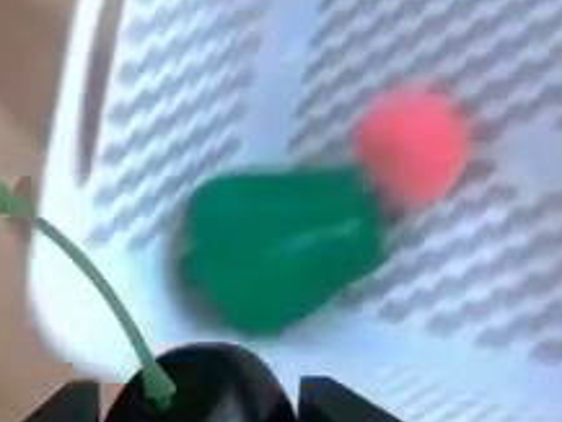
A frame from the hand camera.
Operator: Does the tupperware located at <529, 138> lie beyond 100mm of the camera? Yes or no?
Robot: Yes.
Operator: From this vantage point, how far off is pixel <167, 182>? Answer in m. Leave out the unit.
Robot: 0.243
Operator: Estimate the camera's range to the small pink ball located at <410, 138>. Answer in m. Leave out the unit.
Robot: 0.236
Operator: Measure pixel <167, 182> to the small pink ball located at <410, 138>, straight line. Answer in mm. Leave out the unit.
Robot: 68
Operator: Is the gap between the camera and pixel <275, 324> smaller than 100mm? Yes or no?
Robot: No.
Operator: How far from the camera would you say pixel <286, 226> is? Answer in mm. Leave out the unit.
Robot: 230
